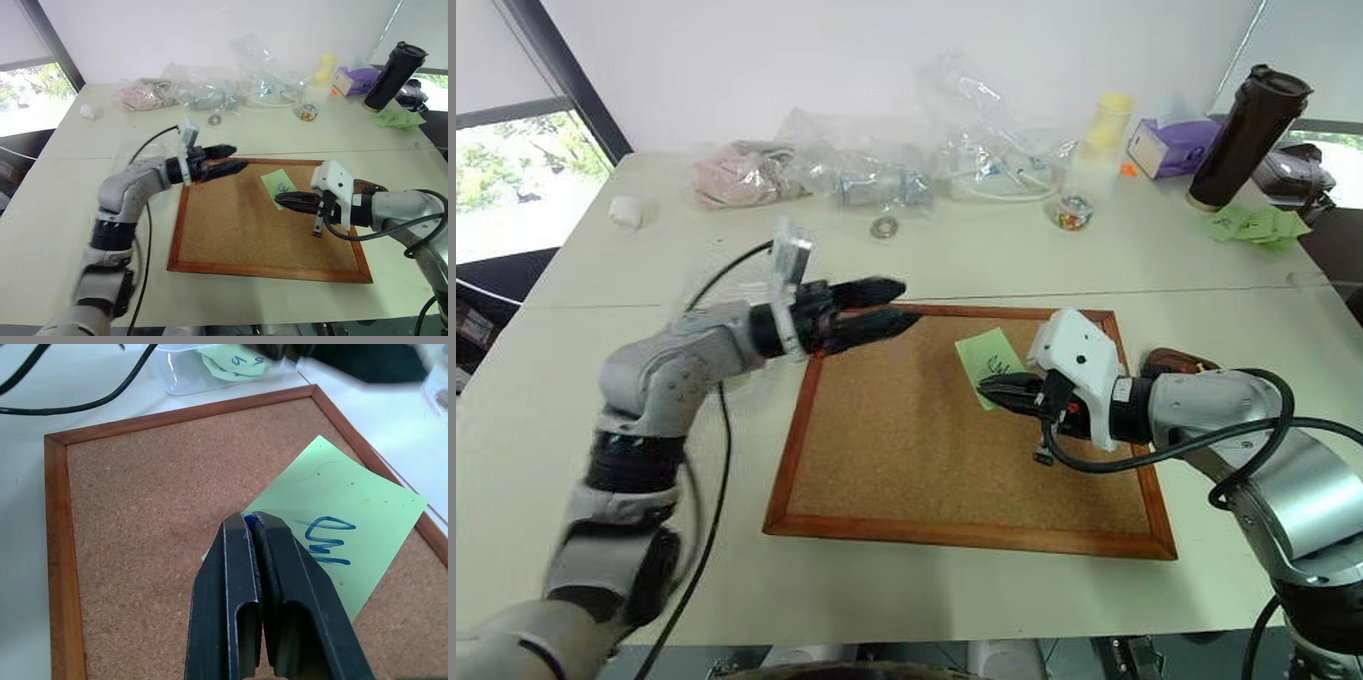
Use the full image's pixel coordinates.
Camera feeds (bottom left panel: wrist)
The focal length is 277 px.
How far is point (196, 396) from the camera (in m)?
0.314
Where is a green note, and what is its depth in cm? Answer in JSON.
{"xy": [335, 529], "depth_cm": 10.4}
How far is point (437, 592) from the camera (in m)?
0.198
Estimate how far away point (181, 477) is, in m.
0.241
